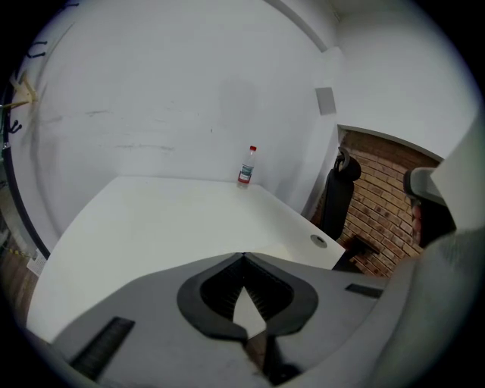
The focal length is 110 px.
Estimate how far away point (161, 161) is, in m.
0.475
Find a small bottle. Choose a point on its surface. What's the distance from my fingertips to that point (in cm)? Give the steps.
Where the fingertips would meet: pixel (250, 247), depth ≈ 11.0 cm
Small bottle: pixel (246, 170), depth ≈ 58.8 cm
Forward = object depth - fingertip depth = 58.8 - 11.0 = 47.8 cm
Right of the fingertips ≈ 1.5 cm
Down from the fingertips ≈ -18.1 cm
Distance = √(forward² + right² + down²) = √(47.8² + 1.5² + (-18.1)²) = 51.1 cm
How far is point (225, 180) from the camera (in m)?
0.681
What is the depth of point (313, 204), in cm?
104.6
